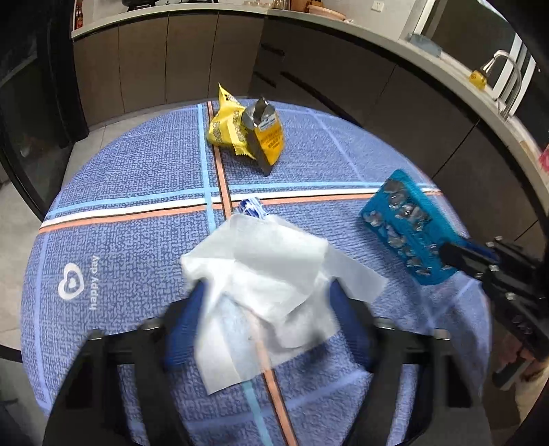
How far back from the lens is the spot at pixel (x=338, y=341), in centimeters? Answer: 12.4 centimeters.
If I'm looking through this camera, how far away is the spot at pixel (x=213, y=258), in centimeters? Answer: 13.3 centimeters.
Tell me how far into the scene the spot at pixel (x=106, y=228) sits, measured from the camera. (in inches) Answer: 5.0 inches.
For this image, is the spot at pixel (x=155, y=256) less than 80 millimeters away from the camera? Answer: No.
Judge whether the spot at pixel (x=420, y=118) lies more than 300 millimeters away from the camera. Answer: Yes.
